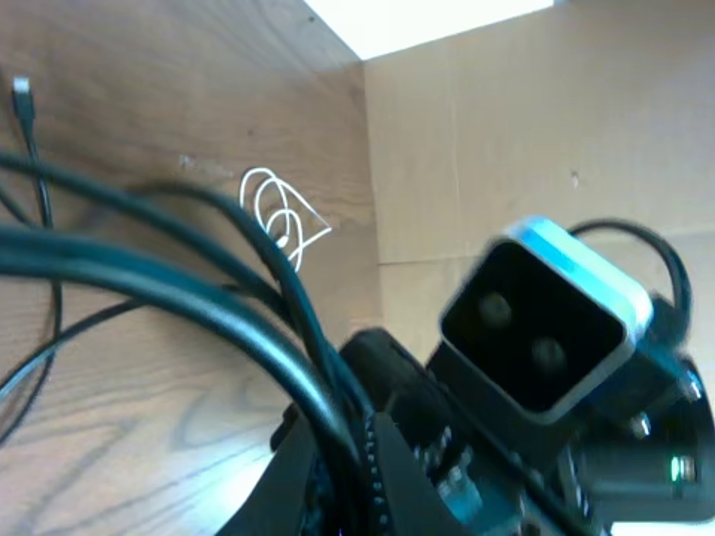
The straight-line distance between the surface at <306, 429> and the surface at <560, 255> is 3.4 inches.
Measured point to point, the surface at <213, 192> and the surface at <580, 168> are 23.9 inches apart.
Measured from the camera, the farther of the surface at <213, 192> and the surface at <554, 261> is the surface at <213, 192>.
